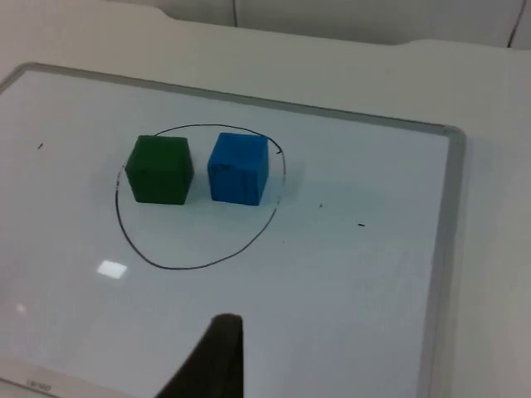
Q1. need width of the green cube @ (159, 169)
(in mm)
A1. Best guess: 69 millimetres.

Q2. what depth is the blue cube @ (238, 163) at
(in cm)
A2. That's 47.7 centimetres.

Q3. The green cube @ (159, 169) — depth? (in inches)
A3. Maybe 18.8 inches.

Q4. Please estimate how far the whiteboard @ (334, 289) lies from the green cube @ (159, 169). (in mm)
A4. approx 197 millimetres

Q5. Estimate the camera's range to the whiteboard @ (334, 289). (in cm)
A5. That's 44.0 centimetres.

